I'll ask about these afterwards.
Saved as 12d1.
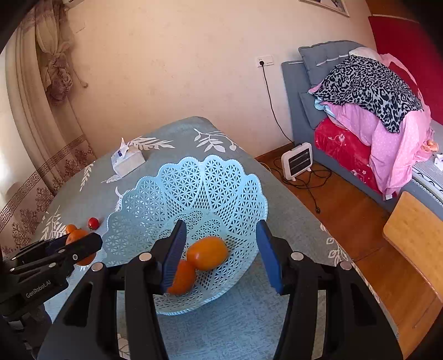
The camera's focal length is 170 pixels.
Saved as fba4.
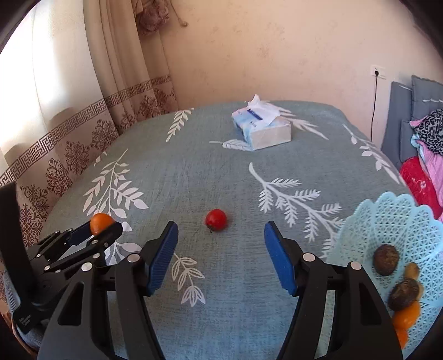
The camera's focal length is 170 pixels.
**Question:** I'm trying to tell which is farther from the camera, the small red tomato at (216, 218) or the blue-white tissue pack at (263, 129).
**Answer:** Probably the blue-white tissue pack.

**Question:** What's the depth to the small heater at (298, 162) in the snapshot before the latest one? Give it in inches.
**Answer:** Roughly 48.5 in.

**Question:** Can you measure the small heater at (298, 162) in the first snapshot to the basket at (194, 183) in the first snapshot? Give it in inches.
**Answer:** roughly 46.6 in

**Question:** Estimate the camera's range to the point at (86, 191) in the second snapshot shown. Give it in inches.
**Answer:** About 12.7 in.

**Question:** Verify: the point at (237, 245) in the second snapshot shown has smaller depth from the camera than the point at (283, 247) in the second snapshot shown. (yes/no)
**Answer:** no

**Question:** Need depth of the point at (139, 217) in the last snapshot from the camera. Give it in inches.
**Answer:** Its depth is about 9.9 in.

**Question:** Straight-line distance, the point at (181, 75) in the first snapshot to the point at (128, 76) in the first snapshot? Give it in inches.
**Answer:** Roughly 15.1 in.

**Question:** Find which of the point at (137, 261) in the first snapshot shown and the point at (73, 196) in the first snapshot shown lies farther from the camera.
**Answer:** I think the point at (73, 196) in the first snapshot shown.

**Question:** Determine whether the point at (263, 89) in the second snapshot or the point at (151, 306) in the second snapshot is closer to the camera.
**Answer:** The closer one is the point at (151, 306) in the second snapshot.

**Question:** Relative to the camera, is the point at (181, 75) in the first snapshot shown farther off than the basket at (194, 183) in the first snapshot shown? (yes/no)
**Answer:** yes

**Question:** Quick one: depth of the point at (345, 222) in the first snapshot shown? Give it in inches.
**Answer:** The camera is 33.2 in from the point at (345, 222) in the first snapshot shown.

